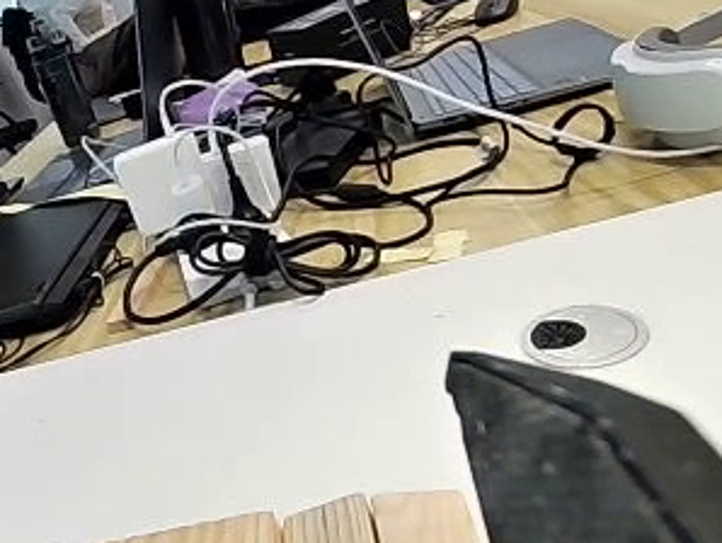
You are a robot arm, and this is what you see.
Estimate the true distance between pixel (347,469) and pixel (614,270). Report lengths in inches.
8.1 inches
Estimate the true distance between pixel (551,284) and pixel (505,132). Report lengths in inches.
10.6 inches
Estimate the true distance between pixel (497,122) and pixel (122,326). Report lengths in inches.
17.1 inches
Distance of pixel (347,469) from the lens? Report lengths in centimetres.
34.8 centimetres
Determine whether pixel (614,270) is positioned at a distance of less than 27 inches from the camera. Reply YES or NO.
YES
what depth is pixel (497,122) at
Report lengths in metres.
0.789 metres
